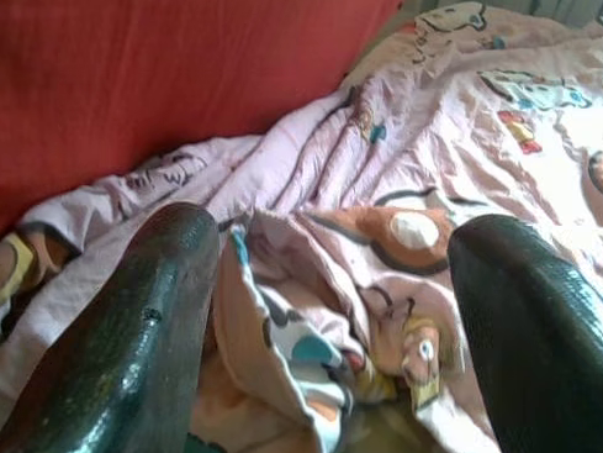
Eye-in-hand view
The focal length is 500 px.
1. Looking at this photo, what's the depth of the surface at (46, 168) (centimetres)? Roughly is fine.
About 35 centimetres
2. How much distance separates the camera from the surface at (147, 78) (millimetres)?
About 381 millimetres
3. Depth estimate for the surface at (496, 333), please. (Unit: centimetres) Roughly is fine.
About 8 centimetres
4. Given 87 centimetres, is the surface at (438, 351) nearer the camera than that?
Yes
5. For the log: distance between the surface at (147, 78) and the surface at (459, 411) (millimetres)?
About 342 millimetres
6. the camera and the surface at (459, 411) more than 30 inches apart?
No
